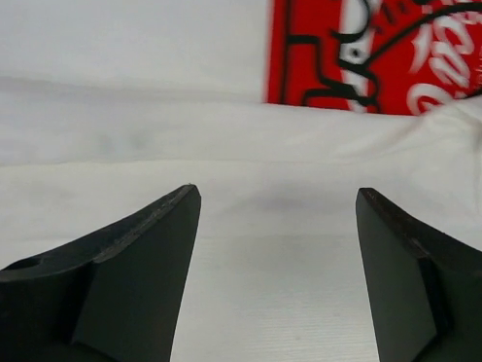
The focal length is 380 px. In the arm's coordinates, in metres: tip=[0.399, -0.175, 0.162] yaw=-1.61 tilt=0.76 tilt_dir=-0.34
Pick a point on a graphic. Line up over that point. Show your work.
Graphic: at (399, 29)
Going straight down, the gripper lands at: (232, 143)
Gap right in the image ≈ 0.133 m
Gap up in the image ≈ 0.086 m
Image right, in the arm's axes = (cos(yaw), sin(yaw)) = (cos(-1.61), sin(-1.61)) = (-0.039, -0.999)
Image up, in the arm's axes = (-sin(yaw), cos(yaw)) = (0.999, -0.039)
Move = gap right * image right + gap up * image up = 0.133 * (-0.039, -0.999) + 0.086 * (0.999, -0.039) = (0.081, -0.136) m
Goal = tip + move = (0.399, -0.175) + (0.081, -0.136) = (0.480, -0.311) m
Distance to move = sqrt(0.081^2 + (-0.136)^2) = 0.158 m
Lined up already (within 0.02 m)? 0.158 >= 0.02, so no
